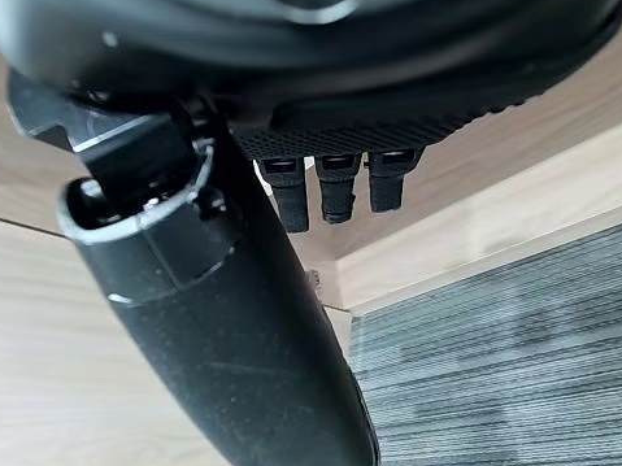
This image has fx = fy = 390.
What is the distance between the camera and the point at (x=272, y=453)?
I'd say 7.3cm.
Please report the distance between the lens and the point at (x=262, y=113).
It's roughly 6.1cm from the lens.
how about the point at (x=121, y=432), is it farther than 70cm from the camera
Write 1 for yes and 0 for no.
0
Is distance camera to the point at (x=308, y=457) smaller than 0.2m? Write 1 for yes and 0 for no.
1
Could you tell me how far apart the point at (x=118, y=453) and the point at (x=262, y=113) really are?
46.7cm
